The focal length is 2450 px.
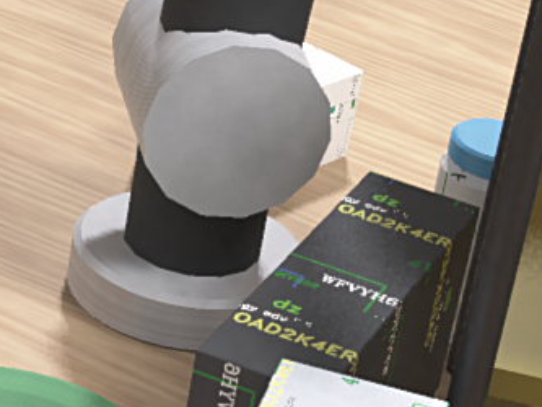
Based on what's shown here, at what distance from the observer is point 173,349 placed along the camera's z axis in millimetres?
1372

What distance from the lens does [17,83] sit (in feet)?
5.404

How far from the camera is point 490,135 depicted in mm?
1391

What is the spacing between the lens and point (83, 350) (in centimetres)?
135.7

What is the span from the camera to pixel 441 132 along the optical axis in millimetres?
1691

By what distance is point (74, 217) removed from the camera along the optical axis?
1.493 m

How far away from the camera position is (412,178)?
1.619 m

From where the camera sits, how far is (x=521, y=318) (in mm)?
1087

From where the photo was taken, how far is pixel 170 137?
1.315 meters
